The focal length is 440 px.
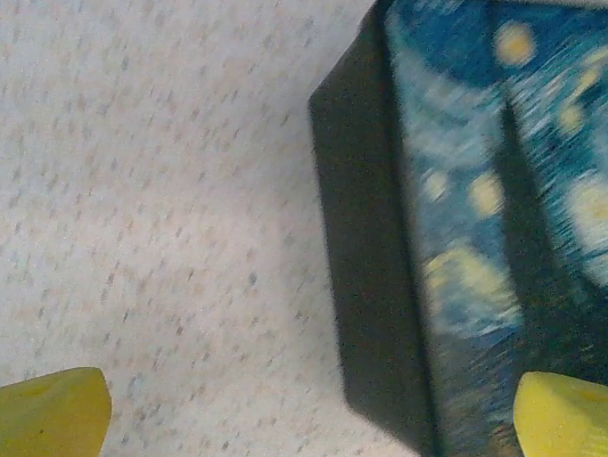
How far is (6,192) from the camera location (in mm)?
190

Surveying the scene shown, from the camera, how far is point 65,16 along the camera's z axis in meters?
0.206

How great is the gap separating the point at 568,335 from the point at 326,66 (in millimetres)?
174

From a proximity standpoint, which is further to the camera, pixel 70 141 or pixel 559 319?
pixel 70 141

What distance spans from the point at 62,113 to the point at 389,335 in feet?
0.567

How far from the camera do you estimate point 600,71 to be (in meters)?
0.185

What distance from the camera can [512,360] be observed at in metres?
0.154

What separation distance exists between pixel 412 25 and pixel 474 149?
50 mm

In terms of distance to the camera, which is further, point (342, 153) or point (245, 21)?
point (245, 21)

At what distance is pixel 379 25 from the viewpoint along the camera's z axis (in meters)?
0.156

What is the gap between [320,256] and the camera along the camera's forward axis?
22.8 cm

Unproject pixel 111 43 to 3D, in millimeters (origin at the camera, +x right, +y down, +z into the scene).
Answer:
(-92, -88, 210)

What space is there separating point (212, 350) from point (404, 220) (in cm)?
11.2

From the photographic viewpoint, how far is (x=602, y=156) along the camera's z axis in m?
0.179

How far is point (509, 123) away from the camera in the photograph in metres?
0.167

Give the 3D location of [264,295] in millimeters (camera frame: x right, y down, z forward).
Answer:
(-19, 33, 217)

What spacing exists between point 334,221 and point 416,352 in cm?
8.3

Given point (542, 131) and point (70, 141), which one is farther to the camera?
point (70, 141)

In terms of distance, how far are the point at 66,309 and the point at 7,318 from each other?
0.89 inches

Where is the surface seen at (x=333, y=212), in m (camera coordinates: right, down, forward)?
(0.014, -0.008, 0.213)

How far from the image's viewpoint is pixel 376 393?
0.597 feet

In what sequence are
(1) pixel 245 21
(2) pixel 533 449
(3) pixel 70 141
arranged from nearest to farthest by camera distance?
(2) pixel 533 449
(3) pixel 70 141
(1) pixel 245 21

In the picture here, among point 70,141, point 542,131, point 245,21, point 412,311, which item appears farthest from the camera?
point 245,21
